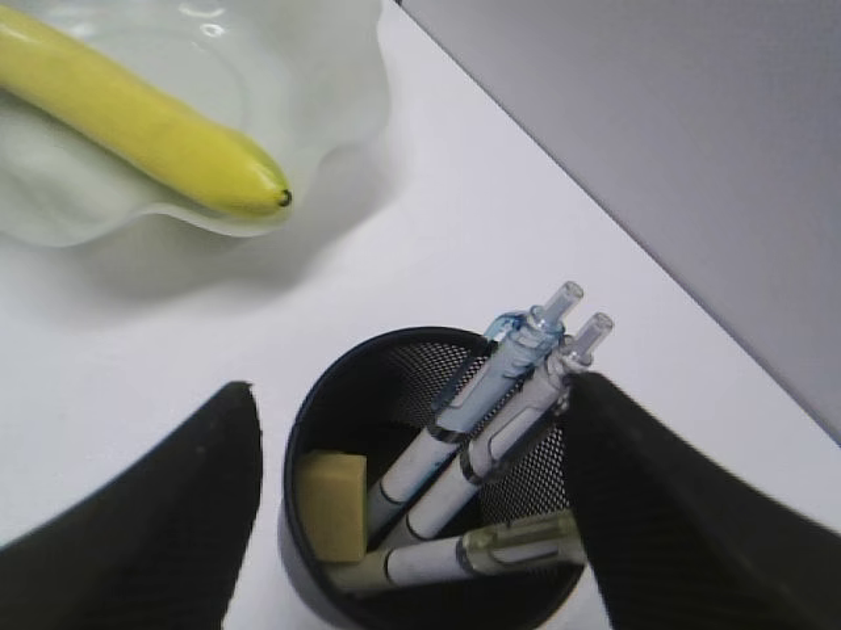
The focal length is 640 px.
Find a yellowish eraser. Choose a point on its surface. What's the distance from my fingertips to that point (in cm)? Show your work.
Where the fingertips would meet: at (417, 425), depth ≈ 12.1 cm
Yellowish eraser: at (331, 503), depth ≈ 18.8 cm
Forward = object depth - fingertip depth = 18.8 - 12.1 = 6.7 cm
Right of the fingertips ≈ -2.5 cm
Down from the fingertips ≈ 3.6 cm
Total distance = √(forward² + right² + down²) = √(6.7² + (-2.5)² + 3.6²) = 8.0 cm
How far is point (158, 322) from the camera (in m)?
0.253
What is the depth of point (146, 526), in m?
0.074
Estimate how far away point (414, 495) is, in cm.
18.8
